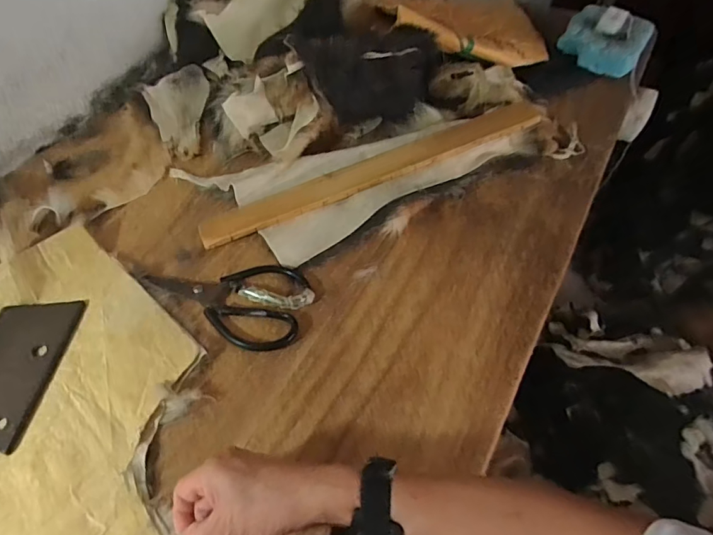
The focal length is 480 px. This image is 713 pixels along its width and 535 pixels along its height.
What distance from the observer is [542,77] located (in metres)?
0.817

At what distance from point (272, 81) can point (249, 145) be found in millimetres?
98

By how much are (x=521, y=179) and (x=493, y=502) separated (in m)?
0.486

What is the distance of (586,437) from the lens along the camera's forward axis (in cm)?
139.4

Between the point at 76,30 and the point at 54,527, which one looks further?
the point at 76,30

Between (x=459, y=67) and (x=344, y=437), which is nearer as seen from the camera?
(x=344, y=437)

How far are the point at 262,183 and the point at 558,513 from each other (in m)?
0.514

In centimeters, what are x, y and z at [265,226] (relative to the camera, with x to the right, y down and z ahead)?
(-12.2, -5.4, 62.8)

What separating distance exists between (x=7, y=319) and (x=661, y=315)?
5.502 ft

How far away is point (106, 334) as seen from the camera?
1.715 feet

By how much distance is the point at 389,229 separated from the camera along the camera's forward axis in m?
0.623

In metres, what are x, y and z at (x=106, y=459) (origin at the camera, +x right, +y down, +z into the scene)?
(-0.243, 0.187, 0.444)

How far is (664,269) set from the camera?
1.655m

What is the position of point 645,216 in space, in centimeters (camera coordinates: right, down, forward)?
(92.0, -16.3, 163.5)

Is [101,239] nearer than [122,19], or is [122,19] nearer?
[101,239]

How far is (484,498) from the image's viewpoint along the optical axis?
0.331 m

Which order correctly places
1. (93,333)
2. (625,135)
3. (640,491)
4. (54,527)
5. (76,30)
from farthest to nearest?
1. (640,491)
2. (625,135)
3. (76,30)
4. (93,333)
5. (54,527)

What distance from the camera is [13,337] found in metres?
0.518

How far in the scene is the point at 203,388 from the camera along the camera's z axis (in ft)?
1.634

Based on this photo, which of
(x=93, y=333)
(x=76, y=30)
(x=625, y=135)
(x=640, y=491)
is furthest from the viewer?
(x=640, y=491)

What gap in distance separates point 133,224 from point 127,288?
0.128 m

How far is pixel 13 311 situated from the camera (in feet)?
1.758

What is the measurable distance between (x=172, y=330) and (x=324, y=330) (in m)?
0.172
